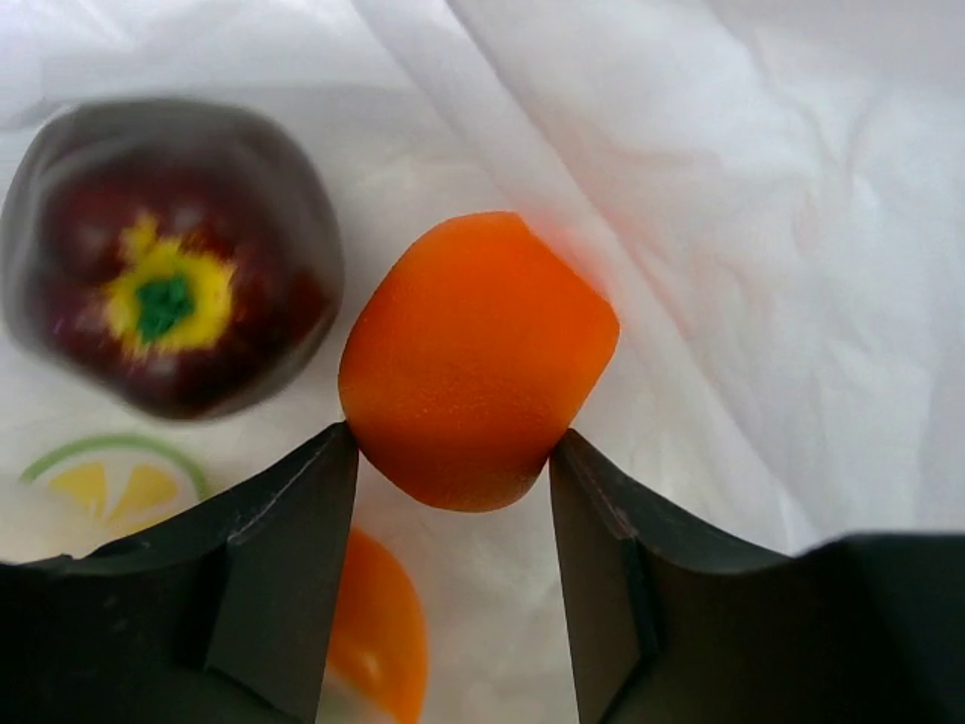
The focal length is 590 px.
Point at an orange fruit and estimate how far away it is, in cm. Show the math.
Position in the image: (480, 346)
Opposite edges: (394, 481), (542, 245)
Apparent size = sqrt((542 - 394)^2 + (481 - 245)^2) = 279 px
Actual size ≈ 6.5 cm
Depth = focal length * actual size / apparent size = 590 * 6.5 / 279 = 13.7 cm
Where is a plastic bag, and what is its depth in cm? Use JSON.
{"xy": [742, 165], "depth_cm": 20.0}
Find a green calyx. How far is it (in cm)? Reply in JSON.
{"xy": [166, 300], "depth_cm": 10.0}
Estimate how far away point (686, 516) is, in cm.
8.9
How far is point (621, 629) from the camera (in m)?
0.077
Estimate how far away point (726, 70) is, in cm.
19.7
